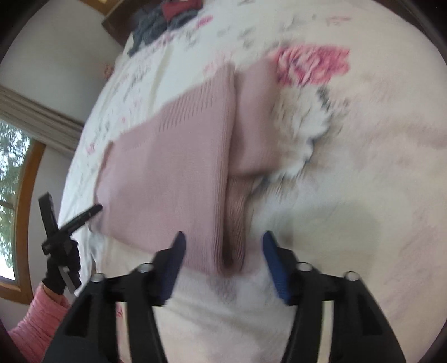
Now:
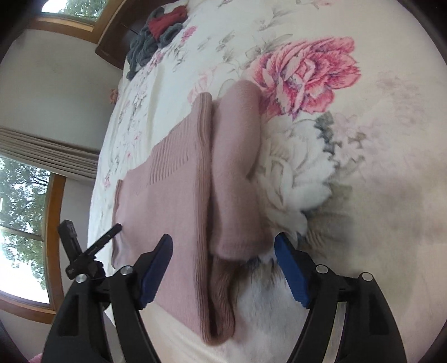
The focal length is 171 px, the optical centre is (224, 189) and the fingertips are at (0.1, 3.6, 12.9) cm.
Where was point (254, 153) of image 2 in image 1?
[272, 103]
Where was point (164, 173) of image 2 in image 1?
[180, 119]
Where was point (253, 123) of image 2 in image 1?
[274, 85]
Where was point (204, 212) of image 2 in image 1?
[228, 141]
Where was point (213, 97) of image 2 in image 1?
[235, 68]
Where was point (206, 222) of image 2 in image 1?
[229, 150]
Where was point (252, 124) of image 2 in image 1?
[273, 86]
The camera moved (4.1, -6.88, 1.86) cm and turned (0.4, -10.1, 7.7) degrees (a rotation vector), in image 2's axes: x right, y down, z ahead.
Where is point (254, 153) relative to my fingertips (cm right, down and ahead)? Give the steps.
Same point in image 1: (272, 103)
Lens distortion: too large to triangulate
Depth by eye ≈ 12.6 cm
Right of the camera = (x − centre x) × depth ÷ focal length = (254 − 224) × 12.6 ÷ 171 = 2.2 cm
Down from the camera = (y − centre y) × depth ÷ focal length = (153 − 189) × 12.6 ÷ 171 = -2.7 cm
From the fingertips = (right, down, depth) − fingertips = (2.2, -2.7, 12.6) − (0.1, 3.6, 12.9) = (2.1, -6.3, -0.3) cm
Between the fingers? no
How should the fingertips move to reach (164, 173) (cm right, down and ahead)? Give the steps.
Same point in image 1: (180, 119)
Lens distortion: too large to triangulate
Depth by eye ≈ 21.1 cm
Right of the camera ≈ -7.6 cm
Down from the camera ≈ -2.1 cm
From the fingertips = (right, down, depth) − fingertips = (-7.6, -2.1, 21.1) − (0.1, 3.6, 12.9) = (-7.7, -5.7, 8.2) cm
Between the fingers? no
